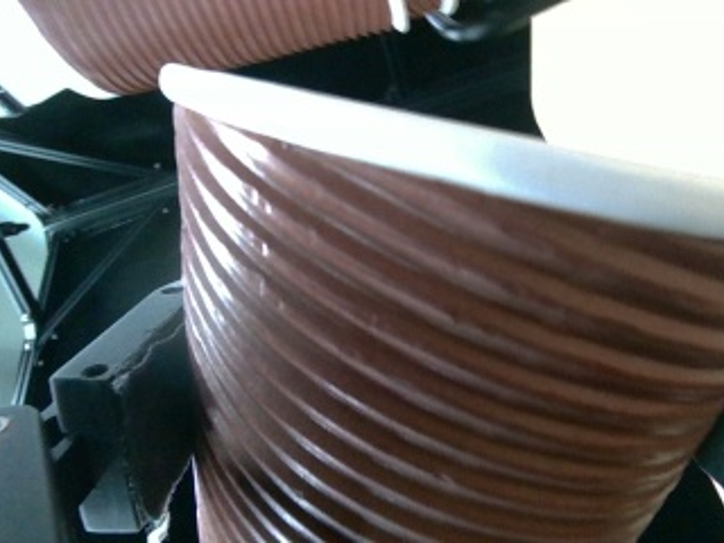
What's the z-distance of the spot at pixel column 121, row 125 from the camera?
149.2 centimetres.
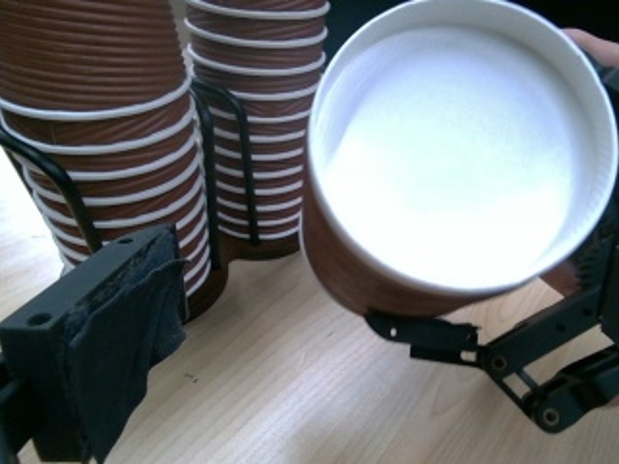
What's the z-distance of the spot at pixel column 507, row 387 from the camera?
14.0 centimetres.
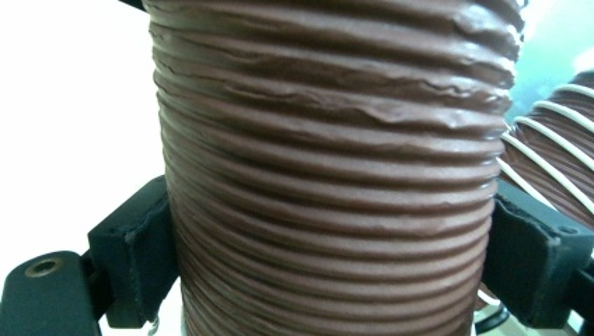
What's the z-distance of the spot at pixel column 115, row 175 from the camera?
21.7 centimetres.
